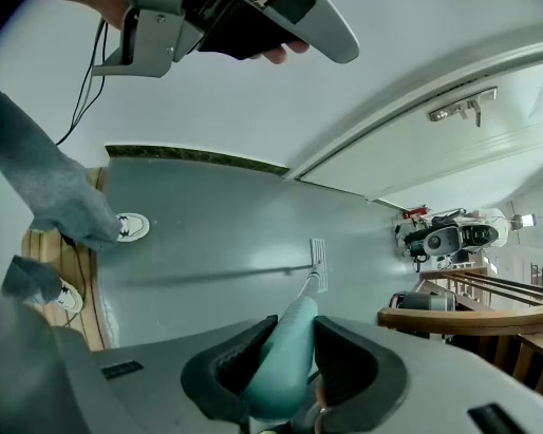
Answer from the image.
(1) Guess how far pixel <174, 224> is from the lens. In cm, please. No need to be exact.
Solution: around 81 cm
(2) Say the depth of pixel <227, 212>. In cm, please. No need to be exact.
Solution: around 96 cm
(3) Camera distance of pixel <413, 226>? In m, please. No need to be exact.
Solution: around 2.56 m
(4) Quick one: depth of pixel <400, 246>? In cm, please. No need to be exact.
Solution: around 206 cm
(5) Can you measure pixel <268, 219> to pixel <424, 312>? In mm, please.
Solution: around 1942 mm
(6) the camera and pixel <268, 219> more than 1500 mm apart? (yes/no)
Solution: no
